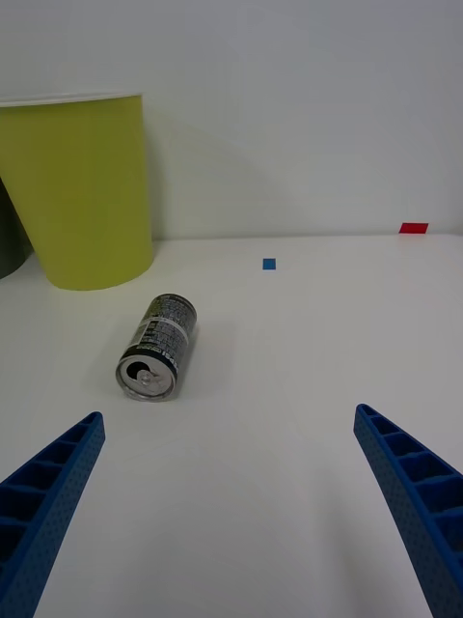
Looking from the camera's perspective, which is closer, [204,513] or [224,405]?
[204,513]

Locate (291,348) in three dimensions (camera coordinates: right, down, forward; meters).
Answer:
(0.067, 0.038, 0.396)

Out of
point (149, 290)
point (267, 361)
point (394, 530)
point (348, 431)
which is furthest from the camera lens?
point (149, 290)

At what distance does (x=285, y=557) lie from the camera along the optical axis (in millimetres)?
226

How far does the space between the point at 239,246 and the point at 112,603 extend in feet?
1.655

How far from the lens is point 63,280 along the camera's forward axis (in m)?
0.517

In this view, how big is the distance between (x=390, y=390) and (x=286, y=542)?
0.550ft

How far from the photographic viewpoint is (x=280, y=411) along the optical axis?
1.062 feet

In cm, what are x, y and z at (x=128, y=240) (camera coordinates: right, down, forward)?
(-13.4, -9.6, 51.3)

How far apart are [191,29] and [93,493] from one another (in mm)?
562

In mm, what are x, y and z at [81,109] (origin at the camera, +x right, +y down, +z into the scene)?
(-153, -211, 392)

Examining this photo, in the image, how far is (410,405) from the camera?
1.058 ft

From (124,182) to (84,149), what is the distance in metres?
0.064

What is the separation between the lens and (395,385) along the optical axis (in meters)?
0.343

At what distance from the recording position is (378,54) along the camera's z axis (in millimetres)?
510

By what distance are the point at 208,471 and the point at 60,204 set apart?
349 millimetres

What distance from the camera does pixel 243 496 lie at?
0.259 meters

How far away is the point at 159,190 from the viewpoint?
623mm

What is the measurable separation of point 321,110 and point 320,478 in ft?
1.654

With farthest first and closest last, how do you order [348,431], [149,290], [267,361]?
[149,290] → [267,361] → [348,431]

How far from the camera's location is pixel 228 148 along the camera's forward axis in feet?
1.916

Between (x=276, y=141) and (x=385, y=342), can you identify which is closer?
(x=385, y=342)

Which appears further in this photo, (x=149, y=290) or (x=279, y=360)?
(x=149, y=290)
